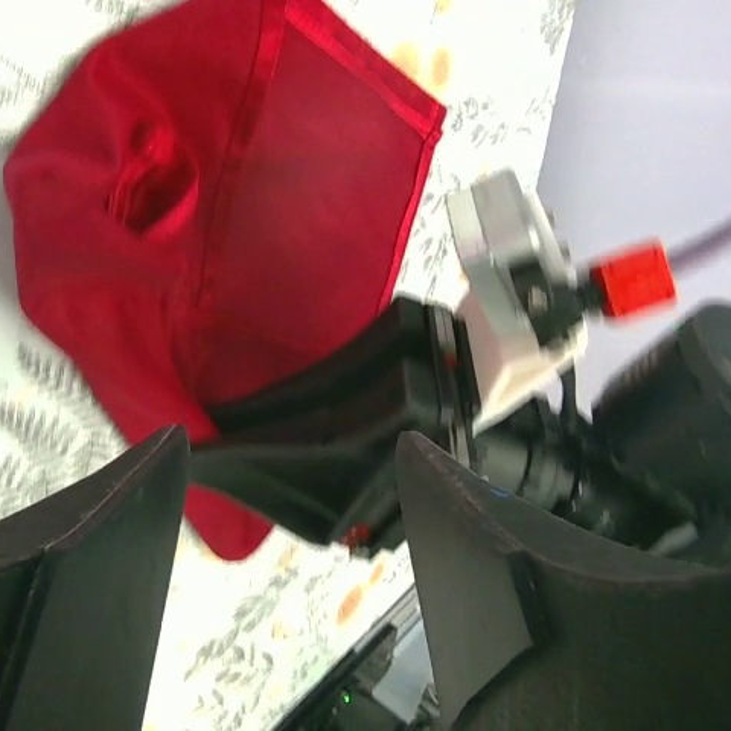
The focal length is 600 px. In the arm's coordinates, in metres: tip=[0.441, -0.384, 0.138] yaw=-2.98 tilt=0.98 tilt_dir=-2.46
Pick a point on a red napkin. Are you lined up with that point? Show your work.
Red napkin: at (213, 189)
Spot straight below the gripper: (64, 344)
Gap right in the picture ≈ 0.082 m
Gap up in the picture ≈ 0.040 m
Picture right, in the arm's axes = (cos(yaw), sin(yaw)) = (cos(-2.98), sin(-2.98)) = (-0.987, -0.161)
Picture up, in the arm's axes = (-sin(yaw), cos(yaw)) = (0.161, -0.987)
Move = gap right · picture right + gap up · picture up = 0.082 · (-0.987, -0.161) + 0.040 · (0.161, -0.987) = (-0.074, -0.053) m
Goal = tip + move = (0.441, -0.384) + (-0.074, -0.053) = (0.367, -0.437) m
Length of the move = √((-0.074)² + (-0.053)²) = 0.091 m
Lined up (within 0.02 m)? 0.091 ≥ 0.02, so no
